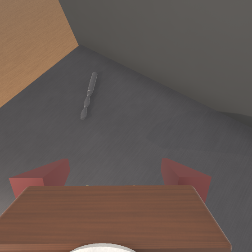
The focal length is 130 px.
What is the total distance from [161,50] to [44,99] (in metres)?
0.252

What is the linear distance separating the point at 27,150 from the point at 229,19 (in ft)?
1.103

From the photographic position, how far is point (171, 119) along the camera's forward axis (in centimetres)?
23.4

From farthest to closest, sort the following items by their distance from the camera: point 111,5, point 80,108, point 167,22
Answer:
point 80,108 → point 111,5 → point 167,22

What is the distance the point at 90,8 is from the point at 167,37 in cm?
16.0

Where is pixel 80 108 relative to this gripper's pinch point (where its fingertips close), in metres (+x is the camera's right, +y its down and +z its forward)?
(-0.078, -0.078, 0.118)

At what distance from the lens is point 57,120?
0.859 feet

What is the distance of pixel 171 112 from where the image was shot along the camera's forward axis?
24.0cm

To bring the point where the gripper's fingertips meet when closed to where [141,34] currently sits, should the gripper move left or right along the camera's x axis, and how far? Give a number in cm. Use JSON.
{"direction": "right", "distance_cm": 3.6}

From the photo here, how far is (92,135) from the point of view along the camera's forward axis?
0.239 meters

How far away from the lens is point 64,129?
0.827 ft

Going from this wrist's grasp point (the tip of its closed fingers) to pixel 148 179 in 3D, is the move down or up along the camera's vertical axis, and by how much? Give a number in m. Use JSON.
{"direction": "down", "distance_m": 0.036}

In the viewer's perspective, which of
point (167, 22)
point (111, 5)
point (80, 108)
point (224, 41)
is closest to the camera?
point (224, 41)

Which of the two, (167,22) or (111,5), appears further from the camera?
(111,5)

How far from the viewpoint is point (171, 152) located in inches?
8.29

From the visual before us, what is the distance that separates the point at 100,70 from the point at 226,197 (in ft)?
1.050

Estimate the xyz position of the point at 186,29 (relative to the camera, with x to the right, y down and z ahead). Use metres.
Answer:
(0.076, -0.120, 0.167)

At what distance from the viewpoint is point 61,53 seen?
148.5 centimetres

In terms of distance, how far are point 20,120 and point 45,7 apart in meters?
2.657

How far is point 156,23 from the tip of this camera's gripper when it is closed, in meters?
0.195

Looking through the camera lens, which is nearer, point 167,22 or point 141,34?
point 167,22

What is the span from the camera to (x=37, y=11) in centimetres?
198.4

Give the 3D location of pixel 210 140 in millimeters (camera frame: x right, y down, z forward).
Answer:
(134, 22, 212)

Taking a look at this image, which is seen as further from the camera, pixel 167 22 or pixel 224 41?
pixel 167 22

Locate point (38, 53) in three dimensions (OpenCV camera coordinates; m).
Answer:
(-1.006, -0.831, 1.537)

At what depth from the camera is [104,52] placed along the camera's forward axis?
316 millimetres

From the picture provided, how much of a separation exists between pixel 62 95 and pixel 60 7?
251.1 cm
